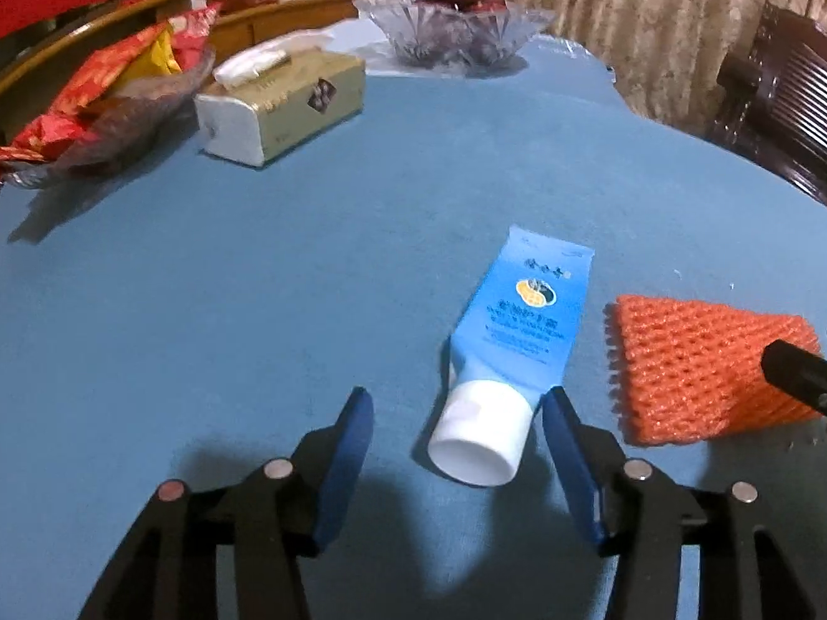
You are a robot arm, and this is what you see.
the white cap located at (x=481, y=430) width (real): 3 cm.
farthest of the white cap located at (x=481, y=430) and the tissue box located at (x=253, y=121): The tissue box.
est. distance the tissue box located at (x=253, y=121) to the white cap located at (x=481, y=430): 23 cm.
